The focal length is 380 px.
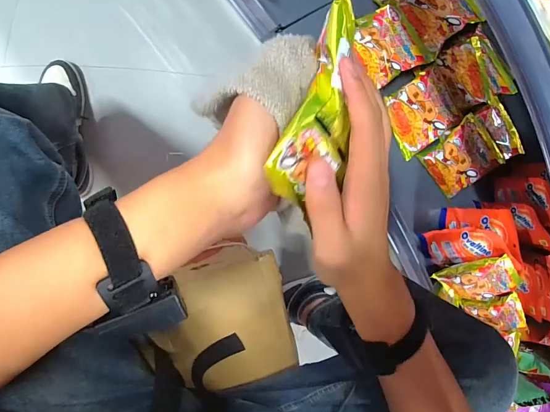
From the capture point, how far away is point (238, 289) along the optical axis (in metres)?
0.489

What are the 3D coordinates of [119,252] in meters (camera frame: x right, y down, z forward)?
(-0.089, 0.027, 0.205)

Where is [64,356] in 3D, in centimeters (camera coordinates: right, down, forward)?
(-17.3, 12.6, 26.2)

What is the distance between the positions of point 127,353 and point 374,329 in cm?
25.7

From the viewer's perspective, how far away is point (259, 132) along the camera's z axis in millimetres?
219

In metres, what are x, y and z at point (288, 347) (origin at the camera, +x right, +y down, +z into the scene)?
(0.023, 0.204, 0.525)

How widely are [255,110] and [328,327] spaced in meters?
0.226

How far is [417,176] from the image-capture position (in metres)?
0.710

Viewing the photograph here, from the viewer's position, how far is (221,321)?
1.599ft

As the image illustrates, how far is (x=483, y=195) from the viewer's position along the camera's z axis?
0.750m

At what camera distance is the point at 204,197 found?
215 mm

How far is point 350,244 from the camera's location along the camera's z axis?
250mm

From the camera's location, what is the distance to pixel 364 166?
244 mm

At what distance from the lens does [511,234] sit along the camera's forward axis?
58.7 centimetres

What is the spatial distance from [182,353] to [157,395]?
97 mm

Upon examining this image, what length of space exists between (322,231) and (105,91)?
25.22 inches

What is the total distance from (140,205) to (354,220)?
5.45 inches

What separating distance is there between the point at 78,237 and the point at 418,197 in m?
0.660
